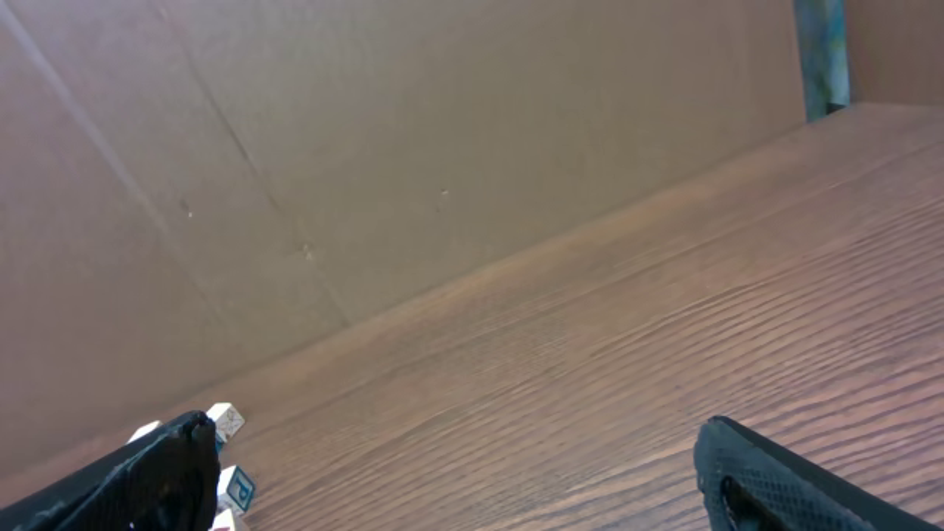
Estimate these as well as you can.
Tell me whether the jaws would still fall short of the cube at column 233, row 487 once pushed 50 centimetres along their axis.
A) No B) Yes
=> A)
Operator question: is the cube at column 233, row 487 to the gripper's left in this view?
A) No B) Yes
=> B)
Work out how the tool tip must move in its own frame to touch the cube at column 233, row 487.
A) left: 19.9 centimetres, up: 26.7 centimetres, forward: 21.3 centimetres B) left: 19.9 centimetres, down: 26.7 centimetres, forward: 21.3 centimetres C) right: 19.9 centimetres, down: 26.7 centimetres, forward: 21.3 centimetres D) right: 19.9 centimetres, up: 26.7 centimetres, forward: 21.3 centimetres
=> B)
